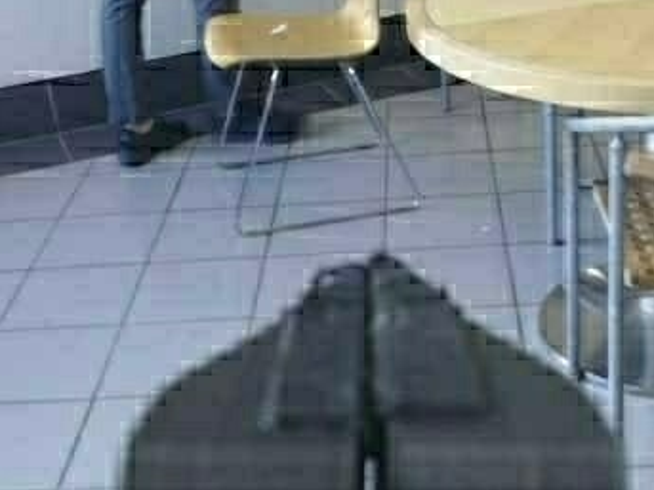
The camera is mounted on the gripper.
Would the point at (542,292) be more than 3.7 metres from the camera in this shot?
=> nope
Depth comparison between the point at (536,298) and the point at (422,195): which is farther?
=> the point at (422,195)
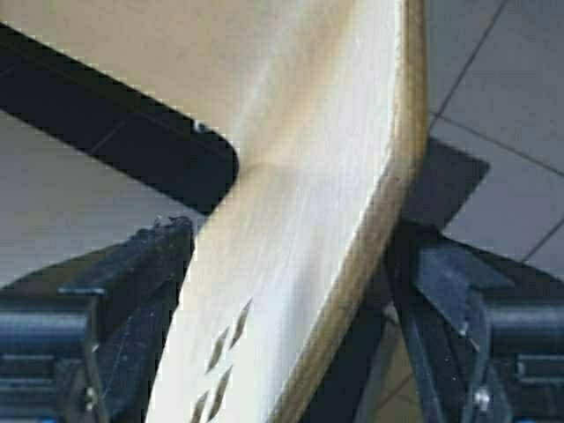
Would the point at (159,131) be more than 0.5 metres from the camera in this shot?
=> yep
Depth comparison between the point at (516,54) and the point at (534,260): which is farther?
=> the point at (534,260)
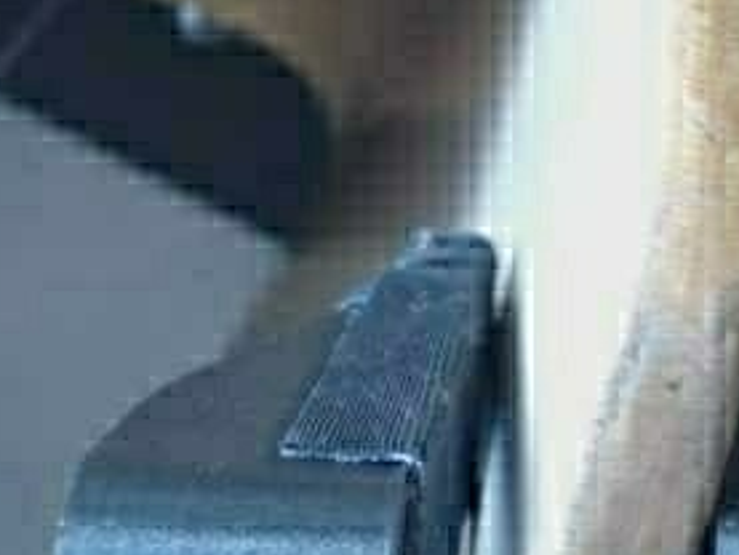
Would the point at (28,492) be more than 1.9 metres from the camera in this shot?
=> nope
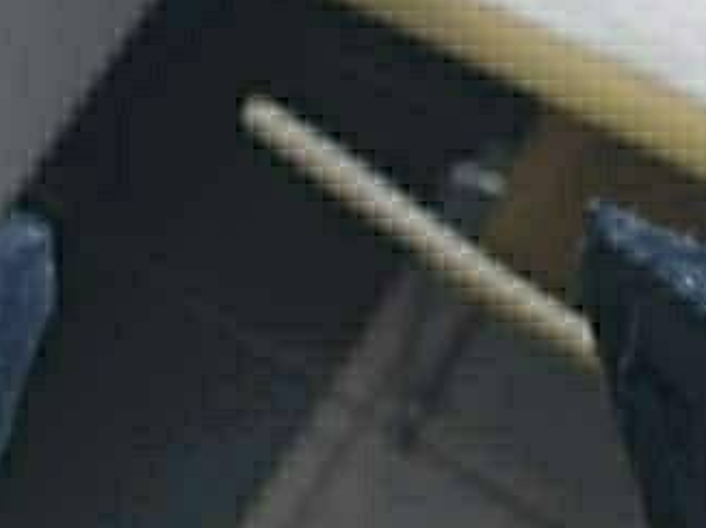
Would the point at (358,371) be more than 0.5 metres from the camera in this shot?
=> yep
